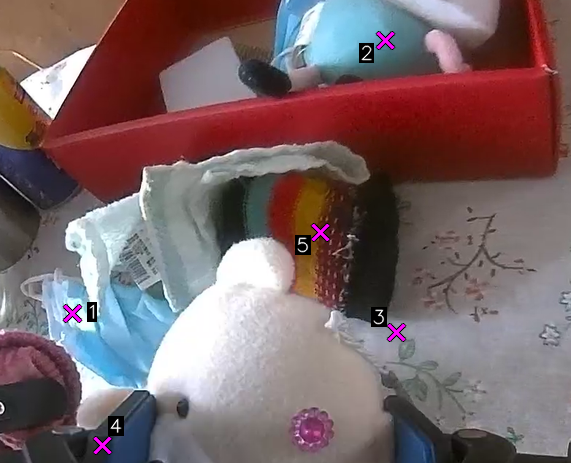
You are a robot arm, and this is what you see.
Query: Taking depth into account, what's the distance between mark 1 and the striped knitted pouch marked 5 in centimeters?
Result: around 13.1 cm
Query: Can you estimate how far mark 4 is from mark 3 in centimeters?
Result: around 16.8 cm
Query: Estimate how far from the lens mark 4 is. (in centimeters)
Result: around 9.1 cm
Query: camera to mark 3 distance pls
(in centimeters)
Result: around 23.7 cm
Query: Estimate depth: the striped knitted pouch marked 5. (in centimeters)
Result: around 23.1 cm
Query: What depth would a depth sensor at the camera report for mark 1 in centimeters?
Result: around 25.8 cm
